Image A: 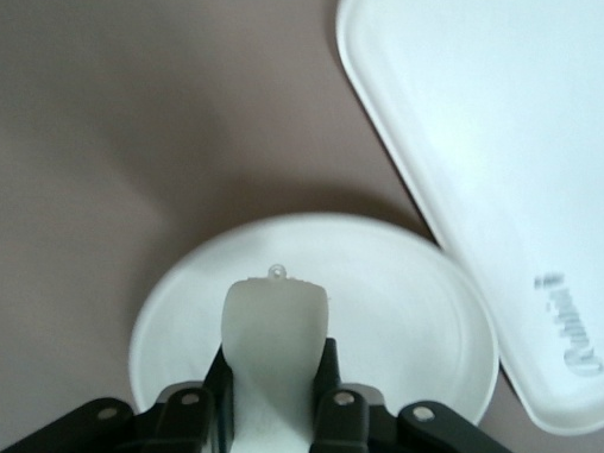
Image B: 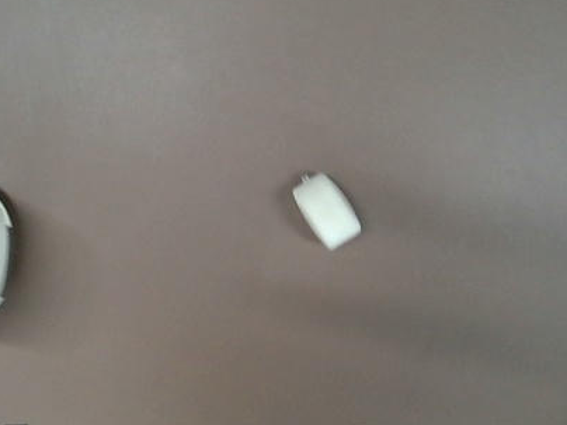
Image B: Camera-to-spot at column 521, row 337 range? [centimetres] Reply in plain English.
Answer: The estimated depth of the spot at column 521, row 337 from the camera is 53.3 cm.
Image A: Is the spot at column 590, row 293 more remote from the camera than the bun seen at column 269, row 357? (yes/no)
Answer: yes
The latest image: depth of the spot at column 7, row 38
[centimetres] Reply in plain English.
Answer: The distance from the camera to the spot at column 7, row 38 is 46.1 cm.
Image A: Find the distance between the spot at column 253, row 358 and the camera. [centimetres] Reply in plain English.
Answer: The spot at column 253, row 358 lies at roughly 13.6 cm from the camera.
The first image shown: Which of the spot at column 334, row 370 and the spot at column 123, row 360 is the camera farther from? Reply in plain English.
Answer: Of the two, the spot at column 334, row 370 and the spot at column 123, row 360, the farther is the spot at column 123, row 360.
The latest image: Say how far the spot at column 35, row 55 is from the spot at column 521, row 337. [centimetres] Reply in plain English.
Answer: The spot at column 35, row 55 and the spot at column 521, row 337 are 51.5 cm apart.
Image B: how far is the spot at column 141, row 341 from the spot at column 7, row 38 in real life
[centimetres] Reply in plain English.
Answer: The estimated distance from the spot at column 141, row 341 to the spot at column 7, row 38 is 30.1 cm.
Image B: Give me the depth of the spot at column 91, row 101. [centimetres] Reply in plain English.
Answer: The spot at column 91, row 101 is at a depth of 47.5 cm.
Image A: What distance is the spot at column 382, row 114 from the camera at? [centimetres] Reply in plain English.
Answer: The depth of the spot at column 382, row 114 is 21.2 cm.
